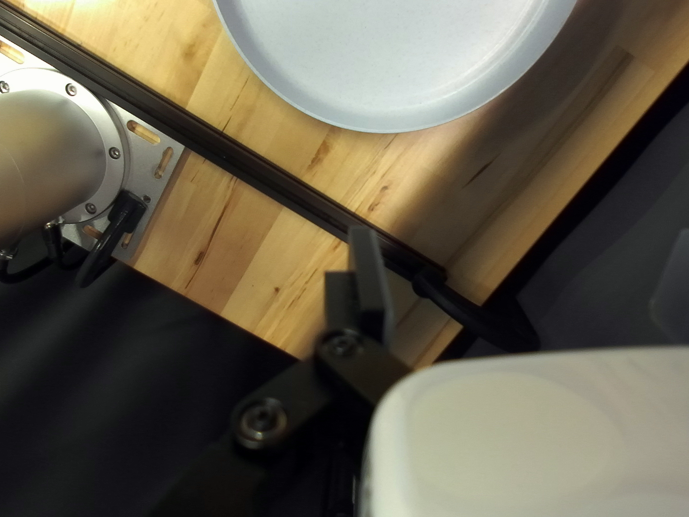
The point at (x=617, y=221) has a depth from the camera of 40.2 cm.
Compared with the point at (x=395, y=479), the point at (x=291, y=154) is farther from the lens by 33.8 cm.
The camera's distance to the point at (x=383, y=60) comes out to 37.1 cm.
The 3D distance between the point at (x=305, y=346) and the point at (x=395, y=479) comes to 41.3 cm.
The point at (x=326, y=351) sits 10.1 cm from the camera.
